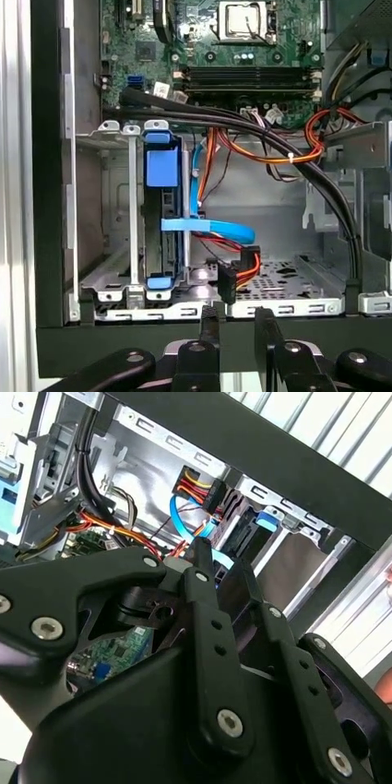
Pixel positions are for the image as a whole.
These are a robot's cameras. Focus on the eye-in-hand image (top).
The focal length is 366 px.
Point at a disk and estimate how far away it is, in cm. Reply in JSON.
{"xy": [161, 221], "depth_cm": 26.7}
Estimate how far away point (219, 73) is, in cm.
39.5
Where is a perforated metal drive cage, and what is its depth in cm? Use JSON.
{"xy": [290, 285], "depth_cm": 32.0}
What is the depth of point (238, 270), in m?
0.267
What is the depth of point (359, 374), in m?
0.099
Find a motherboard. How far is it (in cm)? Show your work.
Pixel: (226, 7)
Edge pixels: (101, 40), (319, 40)
Size in the image = 319 - 101 = 218 px
Actual size ≈ 24.2 cm
Distance from the camera = focal length × actual size / size in the image = 366 × 24.2 / 218 = 40.6 cm
